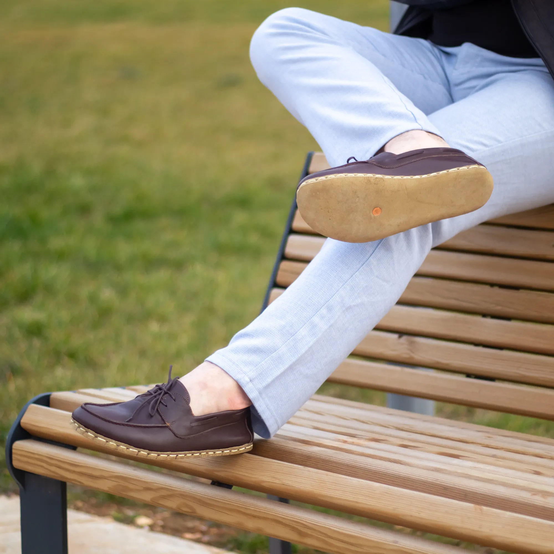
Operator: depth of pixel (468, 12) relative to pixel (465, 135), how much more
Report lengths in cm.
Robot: 27
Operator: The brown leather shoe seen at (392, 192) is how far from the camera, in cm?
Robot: 160
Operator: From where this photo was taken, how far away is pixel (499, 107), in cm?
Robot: 186
